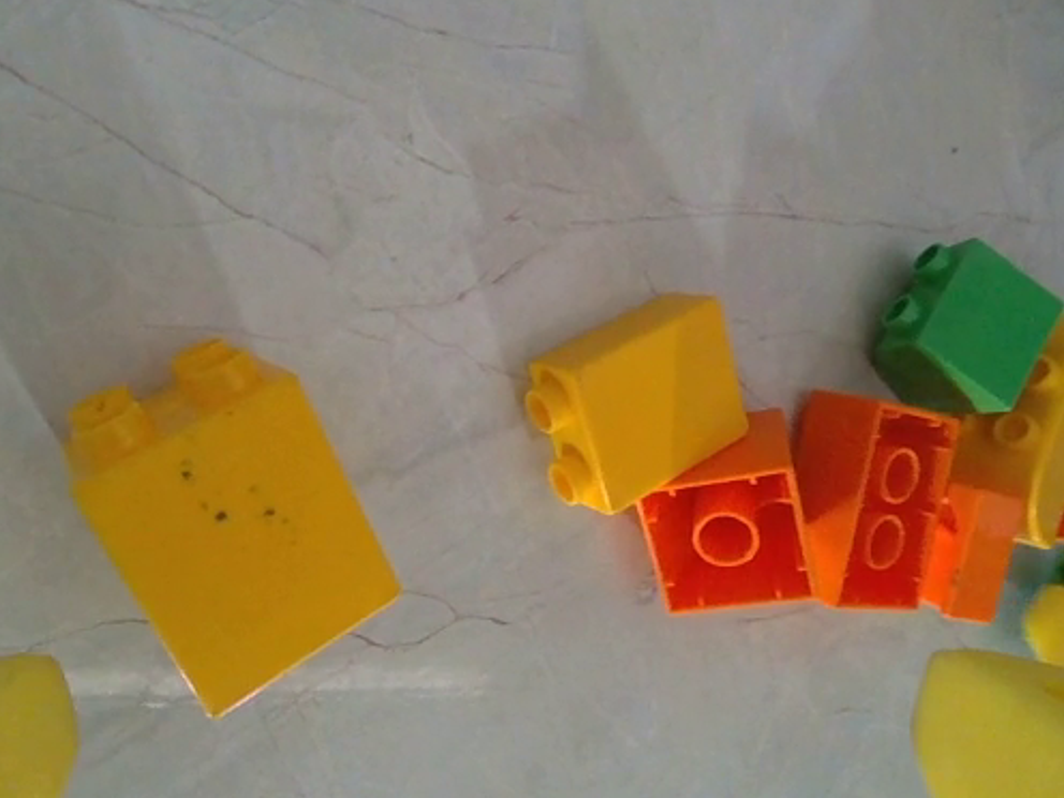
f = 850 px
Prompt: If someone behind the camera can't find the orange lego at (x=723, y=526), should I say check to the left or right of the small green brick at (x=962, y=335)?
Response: left

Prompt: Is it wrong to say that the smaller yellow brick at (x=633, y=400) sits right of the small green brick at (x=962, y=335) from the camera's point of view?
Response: yes

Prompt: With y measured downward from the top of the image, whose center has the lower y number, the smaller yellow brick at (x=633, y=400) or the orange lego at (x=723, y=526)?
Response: the smaller yellow brick

